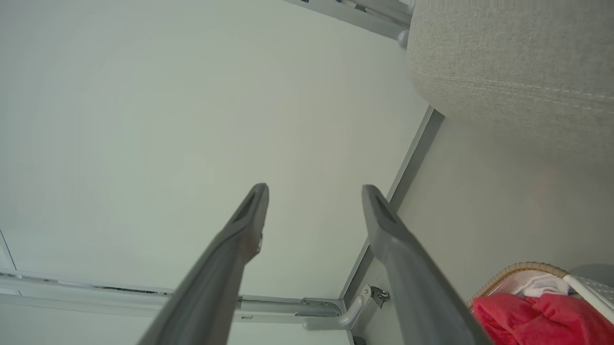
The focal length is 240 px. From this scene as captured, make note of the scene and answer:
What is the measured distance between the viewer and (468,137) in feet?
1.94

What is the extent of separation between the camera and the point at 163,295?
75.9 centimetres

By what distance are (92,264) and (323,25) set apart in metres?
0.95

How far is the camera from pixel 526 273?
0.31 meters

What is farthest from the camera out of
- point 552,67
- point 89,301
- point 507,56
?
point 89,301

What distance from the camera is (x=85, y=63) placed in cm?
48.3

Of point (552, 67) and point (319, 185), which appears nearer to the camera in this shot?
point (552, 67)

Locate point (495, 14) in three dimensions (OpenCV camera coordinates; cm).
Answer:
(15.8, -13.3, 18.5)

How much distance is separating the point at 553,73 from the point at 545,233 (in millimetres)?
415

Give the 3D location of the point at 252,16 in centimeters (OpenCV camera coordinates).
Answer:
(-11.8, -34.1, 49.5)

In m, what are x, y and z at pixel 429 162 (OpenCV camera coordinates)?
(0.363, -0.031, 0.686)

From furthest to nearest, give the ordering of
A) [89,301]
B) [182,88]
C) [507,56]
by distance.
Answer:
[89,301]
[182,88]
[507,56]

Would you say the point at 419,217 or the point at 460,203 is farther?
the point at 419,217

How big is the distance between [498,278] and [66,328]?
3.416ft

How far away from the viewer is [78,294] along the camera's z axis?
669 mm

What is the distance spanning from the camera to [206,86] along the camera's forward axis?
54.6 cm

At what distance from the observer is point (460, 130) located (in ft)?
2.01

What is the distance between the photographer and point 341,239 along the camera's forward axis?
2.556 feet

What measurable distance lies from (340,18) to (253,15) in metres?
0.19

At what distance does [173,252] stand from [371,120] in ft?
2.33

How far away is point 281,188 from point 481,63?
1.798 ft

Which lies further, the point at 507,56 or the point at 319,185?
the point at 319,185

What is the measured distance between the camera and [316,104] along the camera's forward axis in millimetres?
584
